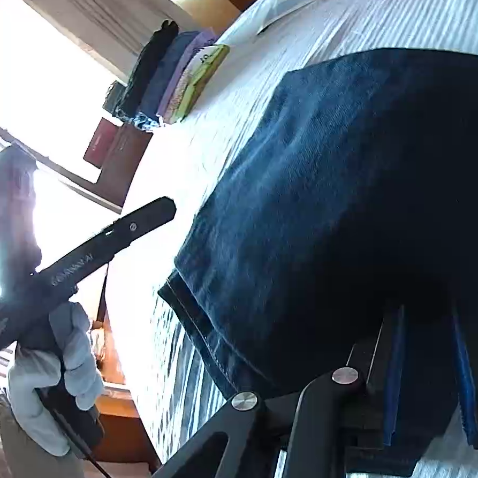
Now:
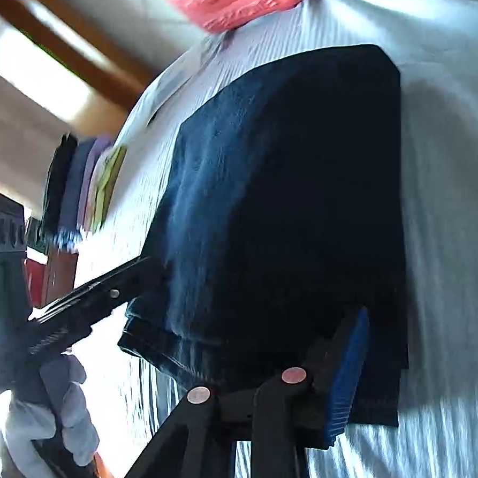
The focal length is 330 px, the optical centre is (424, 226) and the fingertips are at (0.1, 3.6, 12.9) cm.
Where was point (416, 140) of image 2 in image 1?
out of view
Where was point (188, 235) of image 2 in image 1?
[254, 225]
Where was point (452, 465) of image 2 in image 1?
out of view
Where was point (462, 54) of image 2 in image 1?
out of view
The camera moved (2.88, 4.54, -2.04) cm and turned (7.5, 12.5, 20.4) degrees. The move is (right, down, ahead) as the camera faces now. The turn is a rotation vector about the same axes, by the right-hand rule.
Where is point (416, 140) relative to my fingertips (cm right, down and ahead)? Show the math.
Match in image 1: out of view, so can't triangulate
Depth by eye ≈ 20.1 cm
Right of the camera ≈ -0.5 cm
Down from the camera ≈ -5.4 cm
From the fingertips = (right, down, depth) − fingertips = (-0.5, -5.4, 20.1) − (0.1, 3.6, 12.9) = (-0.6, -9.0, 7.2) cm
Between the fingers? no
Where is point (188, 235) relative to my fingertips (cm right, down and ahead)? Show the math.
Match in image 1: (254, 225)
Lens distortion: noticeable, but triangulation still works here
With the camera's turn undone = (254, 225) rotated by (-7.5, -12.5, -20.4) degrees = (167, 355)
Disparity in y = 355 − 235 = 120 px
Pixels from centre = 355 − 226 = 129 px
Depth = (focal length × move down − pixels from centre × move ahead) / disparity = (330 × 4.54 − 129 × (-2.04)) / 120 = (1498.2 − (-263.16)) / 120 = 1761.36 / 120 = 14.7 cm
Right of the camera ≈ -12.9 cm
Down from the camera ≈ 0.5 cm
From the fingertips = (right, down, depth) − fingertips = (-12.9, 0.5, 14.7) − (0.1, 3.6, 12.9) = (-13.0, -3.1, 1.8) cm
Between the fingers? no
